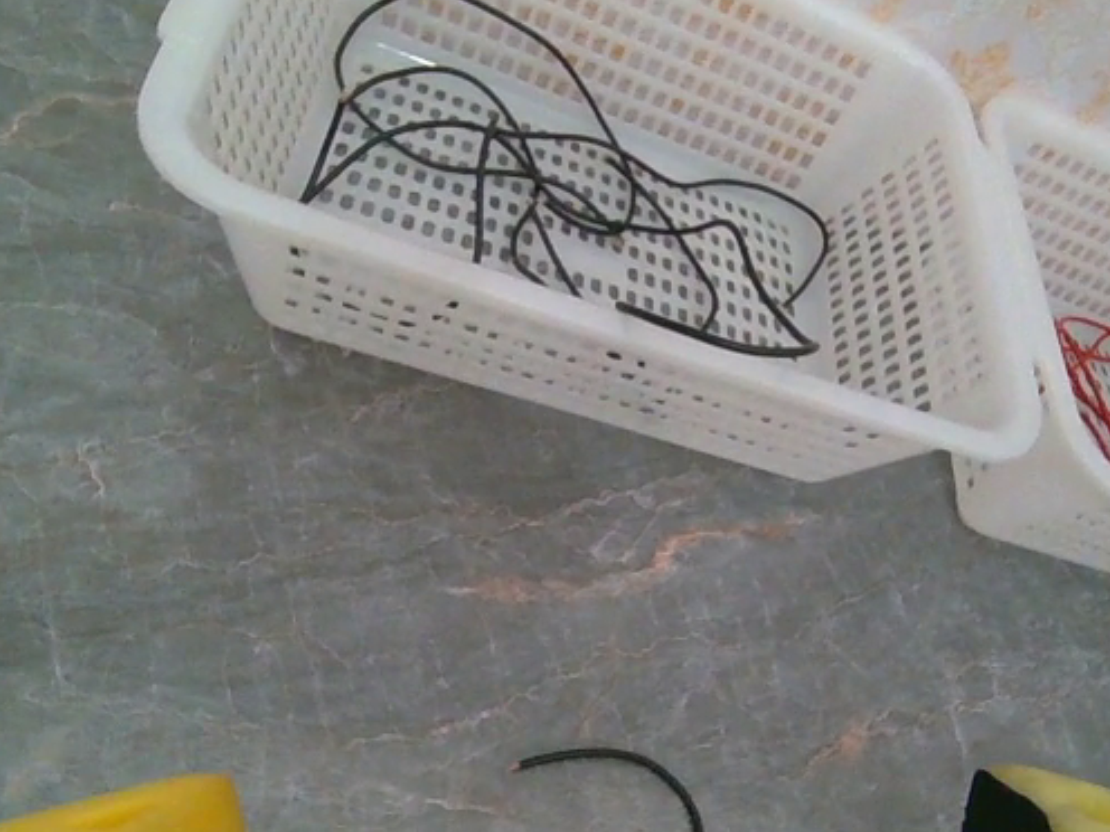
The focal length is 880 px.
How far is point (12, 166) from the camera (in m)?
0.351
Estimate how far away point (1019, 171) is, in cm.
51.2
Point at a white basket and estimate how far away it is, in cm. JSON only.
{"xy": [728, 74], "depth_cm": 47.2}
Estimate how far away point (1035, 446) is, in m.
0.386
